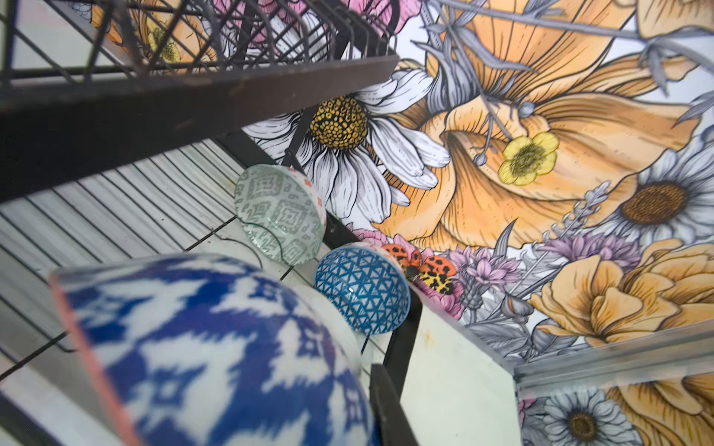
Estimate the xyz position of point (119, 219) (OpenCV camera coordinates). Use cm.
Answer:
(-22.7, -1.6, 24.6)

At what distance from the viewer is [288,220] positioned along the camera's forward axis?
0.34 m

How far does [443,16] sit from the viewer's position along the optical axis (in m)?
0.26

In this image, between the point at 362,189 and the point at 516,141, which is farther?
the point at 362,189

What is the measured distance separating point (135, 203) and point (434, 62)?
35.3cm

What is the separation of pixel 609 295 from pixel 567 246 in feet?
0.34

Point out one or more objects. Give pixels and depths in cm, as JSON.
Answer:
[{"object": "grey-green bowl", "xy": [277, 212], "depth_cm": 33.6}]

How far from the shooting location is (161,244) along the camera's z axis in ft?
0.83

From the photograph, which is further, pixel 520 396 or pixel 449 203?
pixel 520 396

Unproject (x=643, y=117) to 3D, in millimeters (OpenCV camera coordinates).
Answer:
(292, -111, 249)

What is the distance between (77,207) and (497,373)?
618 millimetres

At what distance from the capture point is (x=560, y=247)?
1.136 feet

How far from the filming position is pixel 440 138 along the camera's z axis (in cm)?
32.1

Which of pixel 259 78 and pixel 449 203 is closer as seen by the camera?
pixel 259 78

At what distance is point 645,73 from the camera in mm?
233

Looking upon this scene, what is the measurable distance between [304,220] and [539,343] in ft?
1.54

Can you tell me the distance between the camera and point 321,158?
396 mm

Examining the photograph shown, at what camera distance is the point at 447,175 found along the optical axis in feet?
1.13
